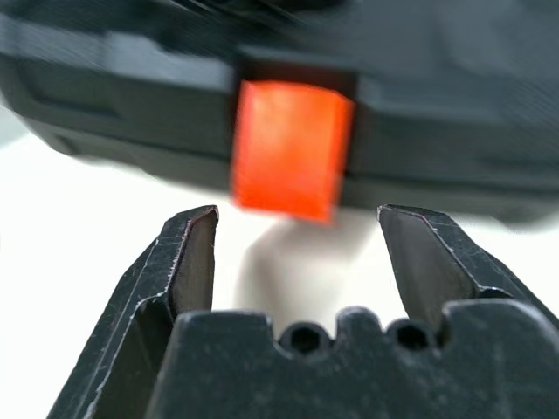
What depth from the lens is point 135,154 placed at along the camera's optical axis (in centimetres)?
14.1

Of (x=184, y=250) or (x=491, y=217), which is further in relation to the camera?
(x=491, y=217)

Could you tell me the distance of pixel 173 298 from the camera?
0.062 metres

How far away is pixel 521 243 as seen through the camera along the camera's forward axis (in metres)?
0.137

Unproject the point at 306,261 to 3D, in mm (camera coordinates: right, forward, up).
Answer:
(11, 131, -20)

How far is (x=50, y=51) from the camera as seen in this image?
10.8cm

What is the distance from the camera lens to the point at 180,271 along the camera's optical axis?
0.066 m

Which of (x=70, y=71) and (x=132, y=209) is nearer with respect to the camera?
(x=70, y=71)

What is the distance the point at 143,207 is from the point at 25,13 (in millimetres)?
77

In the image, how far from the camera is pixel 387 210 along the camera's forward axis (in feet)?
0.320

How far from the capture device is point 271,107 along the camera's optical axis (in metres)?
0.097

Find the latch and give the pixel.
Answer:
(293, 148)

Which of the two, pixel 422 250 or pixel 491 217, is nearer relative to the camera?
pixel 422 250

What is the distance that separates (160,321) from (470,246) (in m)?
0.062

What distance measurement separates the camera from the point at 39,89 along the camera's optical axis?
12.0cm

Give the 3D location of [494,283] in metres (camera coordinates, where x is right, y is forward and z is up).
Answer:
(0.039, 0.060, -0.013)

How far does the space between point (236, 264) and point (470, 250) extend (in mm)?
83

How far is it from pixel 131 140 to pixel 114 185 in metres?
0.033
